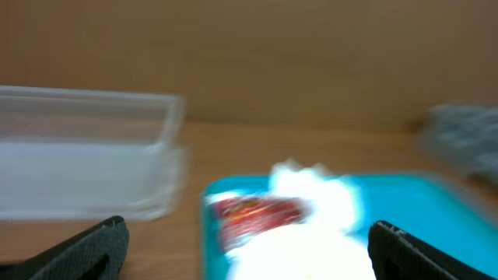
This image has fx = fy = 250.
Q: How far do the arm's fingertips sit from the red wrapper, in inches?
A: approximately 8.8 in
